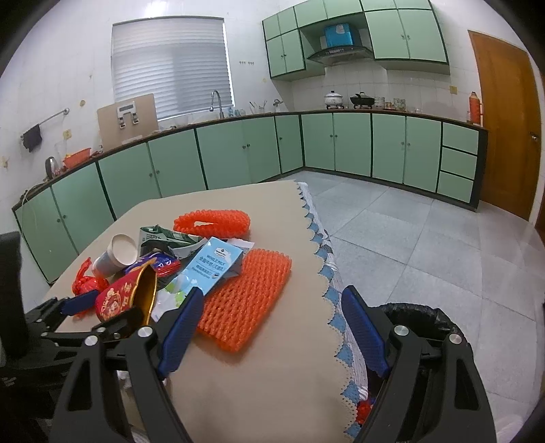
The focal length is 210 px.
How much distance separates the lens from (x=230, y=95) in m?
2.137

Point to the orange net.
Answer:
(244,300)

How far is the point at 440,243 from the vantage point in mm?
1002

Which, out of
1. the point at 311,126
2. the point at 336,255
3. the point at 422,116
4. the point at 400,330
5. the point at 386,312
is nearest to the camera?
the point at 400,330

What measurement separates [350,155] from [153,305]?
2.325 metres

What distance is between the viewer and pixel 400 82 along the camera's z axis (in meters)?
1.593

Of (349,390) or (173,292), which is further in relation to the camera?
(173,292)

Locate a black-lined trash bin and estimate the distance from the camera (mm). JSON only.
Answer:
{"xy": [418, 320], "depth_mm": 367}

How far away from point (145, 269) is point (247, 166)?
1999 millimetres

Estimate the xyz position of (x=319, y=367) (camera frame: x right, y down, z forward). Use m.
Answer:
(0.038, 0.111, 0.144)

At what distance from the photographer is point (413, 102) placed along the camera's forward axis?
1614 mm

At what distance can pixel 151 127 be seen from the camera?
1.442 meters

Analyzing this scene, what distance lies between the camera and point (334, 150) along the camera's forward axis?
86.58 inches

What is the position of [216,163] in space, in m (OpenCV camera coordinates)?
(-0.518, -0.638, 1.798)

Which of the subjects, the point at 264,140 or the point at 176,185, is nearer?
the point at 176,185

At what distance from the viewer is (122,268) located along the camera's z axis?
0.249 m

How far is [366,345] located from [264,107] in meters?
2.993

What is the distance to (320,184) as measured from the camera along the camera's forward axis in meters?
2.079

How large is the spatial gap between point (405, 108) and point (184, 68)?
7.803 ft
